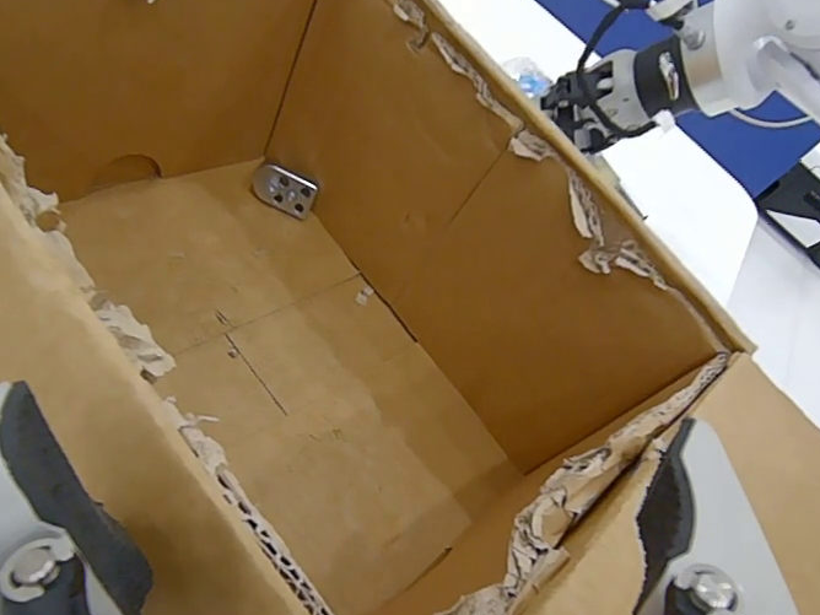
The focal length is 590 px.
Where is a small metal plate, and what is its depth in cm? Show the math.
Location: (286, 192)
Opposite edges: (252, 176), (314, 204)
Apparent span = √((314 − 252)² + (204 − 176)²) = 68 px
Physical span ≈ 4.7 cm
Distance = focal length × physical span ÷ apparent span = 590 × 4.7 ÷ 68 = 40.8 cm
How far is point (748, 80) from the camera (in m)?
0.389
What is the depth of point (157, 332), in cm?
32.8
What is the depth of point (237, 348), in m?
0.344
